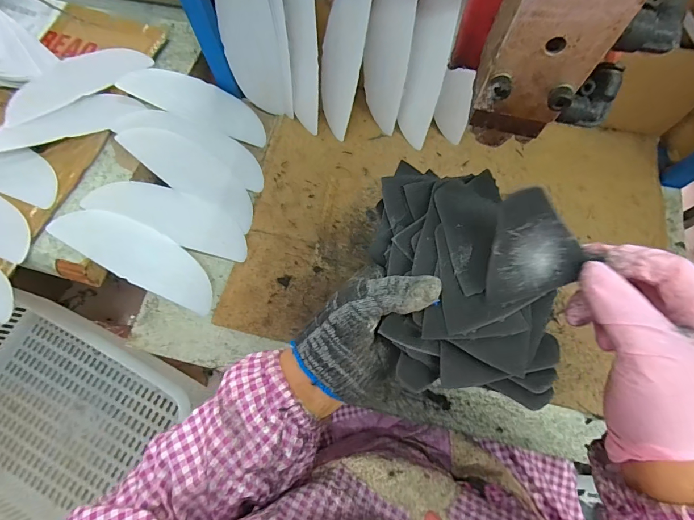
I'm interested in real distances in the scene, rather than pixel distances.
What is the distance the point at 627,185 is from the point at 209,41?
573mm

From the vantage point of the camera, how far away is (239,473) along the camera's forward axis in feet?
0.851

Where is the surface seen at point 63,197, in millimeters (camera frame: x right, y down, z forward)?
(-348, -76, 458)

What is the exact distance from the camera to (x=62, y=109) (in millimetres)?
484

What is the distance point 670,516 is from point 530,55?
0.807ft

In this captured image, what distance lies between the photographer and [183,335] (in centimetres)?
46.6

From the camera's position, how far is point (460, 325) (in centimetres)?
24.1

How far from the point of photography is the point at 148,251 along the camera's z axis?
45.4cm

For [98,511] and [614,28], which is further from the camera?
[98,511]

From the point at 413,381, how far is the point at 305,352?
77 millimetres

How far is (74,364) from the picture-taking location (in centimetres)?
80.2

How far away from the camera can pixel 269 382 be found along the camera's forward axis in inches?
10.59

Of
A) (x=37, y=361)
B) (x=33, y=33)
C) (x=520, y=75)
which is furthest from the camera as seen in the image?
(x=37, y=361)

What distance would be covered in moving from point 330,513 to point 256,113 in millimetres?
498

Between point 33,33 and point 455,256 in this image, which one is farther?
point 33,33

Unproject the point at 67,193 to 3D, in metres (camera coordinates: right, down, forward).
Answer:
(-0.345, -0.082, 0.459)

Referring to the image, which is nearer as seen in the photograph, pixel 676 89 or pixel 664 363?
pixel 664 363

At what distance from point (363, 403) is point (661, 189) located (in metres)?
0.479

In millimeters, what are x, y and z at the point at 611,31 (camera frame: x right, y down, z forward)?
(85, -73, 119)

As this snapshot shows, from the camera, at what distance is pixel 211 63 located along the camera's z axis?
0.495 meters

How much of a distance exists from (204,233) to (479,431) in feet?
1.327

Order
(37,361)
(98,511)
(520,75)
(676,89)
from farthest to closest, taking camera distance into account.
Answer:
(37,361) → (676,89) → (98,511) → (520,75)

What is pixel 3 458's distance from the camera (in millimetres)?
741
